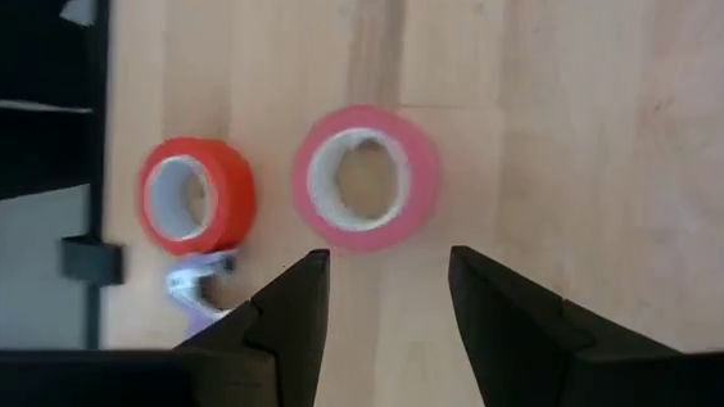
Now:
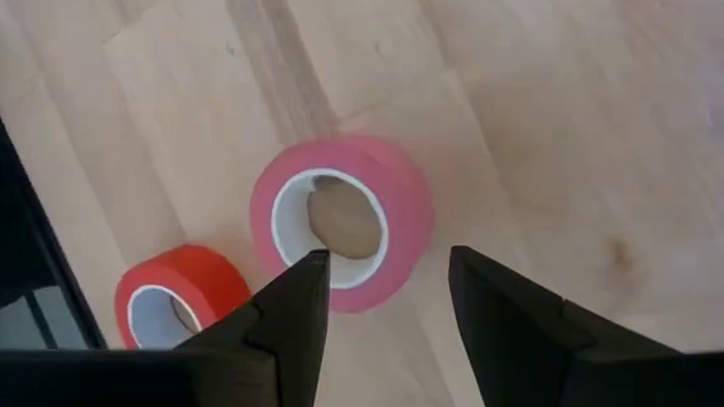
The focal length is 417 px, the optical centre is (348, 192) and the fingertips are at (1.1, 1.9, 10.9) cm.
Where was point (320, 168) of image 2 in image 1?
[372, 133]
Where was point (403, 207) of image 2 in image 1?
[419, 192]
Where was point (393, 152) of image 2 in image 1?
[430, 148]
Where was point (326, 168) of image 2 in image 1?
[377, 135]
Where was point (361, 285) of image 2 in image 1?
[360, 233]
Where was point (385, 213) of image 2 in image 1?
[406, 191]
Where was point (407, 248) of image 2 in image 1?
[408, 222]
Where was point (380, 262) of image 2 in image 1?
[382, 223]
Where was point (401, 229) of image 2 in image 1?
[409, 207]
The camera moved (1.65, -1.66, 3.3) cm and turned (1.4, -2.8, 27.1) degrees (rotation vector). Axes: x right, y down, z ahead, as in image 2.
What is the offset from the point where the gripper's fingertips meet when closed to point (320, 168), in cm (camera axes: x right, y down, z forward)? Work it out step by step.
Same point in image 1: (372, 133)
Lens distortion: small
Without the rotation = (372, 133) rotated by (-1.4, 2.8, -27.1) degrees = (364, 134)
Shift in x = 364 - 320 = 44 px
Pixels from centre = 364 - 348 = 16 px
Depth = (focal length · move right - pixels from centre · move ahead) / shift = (417 · 1.65 - 16 · 3.3) / 44 = (688.05 - 52.8) / 44 = 635.25 / 44 = 14.4 cm
Right of the camera = (x - centre x) · depth / focal length = (320 - 348) · 14.4 / 417 = -1.0 cm
Down from the camera = (y - centre y) · depth / focal length = (168 - 192) · 14.4 / 417 = -0.8 cm
Offset = (right, down, depth) - fingertips = (-1.0, -0.8, 14.4) - (1.1, 1.9, 10.9) = (-2.1, -2.7, 3.5) cm
Between the fingers? no
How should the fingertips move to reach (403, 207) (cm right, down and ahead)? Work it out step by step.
Same point in image 1: (419, 192)
Lens distortion: small
Without the rotation = (419, 192) rotated by (-1.4, 2.8, -27.1) degrees = (434, 164)
Shift in y = 164 - 207 = -43 px
Pixels from centre = 164 - 192 = -28 px
Depth = (focal length · move down - pixels from centre · move ahead) / shift = (417 · (-1.66) - (-28) · 3.3) / (-43) = (-692.22 - (-92.4)) / (-43) = -599.82 / (-43) = 13.9 cm
Right of the camera = (x - centre x) · depth / focal length = (403 - 348) · 13.9 / 417 = 1.8 cm
Down from the camera = (y - centre y) · depth / focal length = (207 - 192) · 13.9 / 417 = 0.5 cm
Offset = (right, down, depth) - fingertips = (1.8, 0.5, 13.9) - (1.1, 1.9, 10.9) = (0.7, -1.4, 3.0) cm
Between the fingers? no
